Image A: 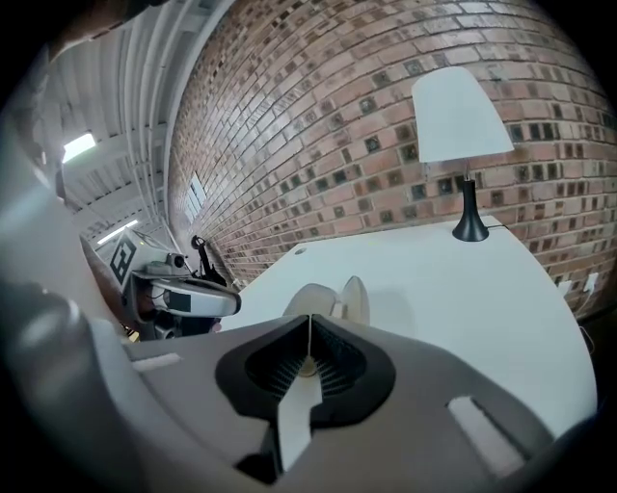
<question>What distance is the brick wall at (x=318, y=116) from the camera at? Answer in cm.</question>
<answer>40.9</answer>
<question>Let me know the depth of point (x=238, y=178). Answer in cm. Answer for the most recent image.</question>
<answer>78.7</answer>
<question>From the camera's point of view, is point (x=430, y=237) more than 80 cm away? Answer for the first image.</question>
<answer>No</answer>
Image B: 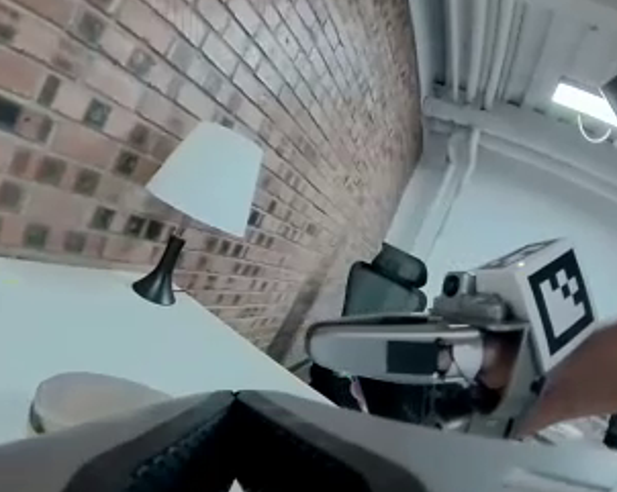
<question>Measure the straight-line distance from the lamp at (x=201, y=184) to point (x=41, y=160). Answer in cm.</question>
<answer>27.3</answer>
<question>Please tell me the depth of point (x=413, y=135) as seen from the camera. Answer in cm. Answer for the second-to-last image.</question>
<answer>29.9</answer>
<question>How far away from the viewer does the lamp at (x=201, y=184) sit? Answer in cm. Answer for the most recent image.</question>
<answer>49.6</answer>
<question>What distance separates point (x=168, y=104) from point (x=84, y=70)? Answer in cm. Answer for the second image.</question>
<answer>18.6</answer>
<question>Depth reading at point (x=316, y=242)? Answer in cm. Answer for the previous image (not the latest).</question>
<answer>65.8</answer>
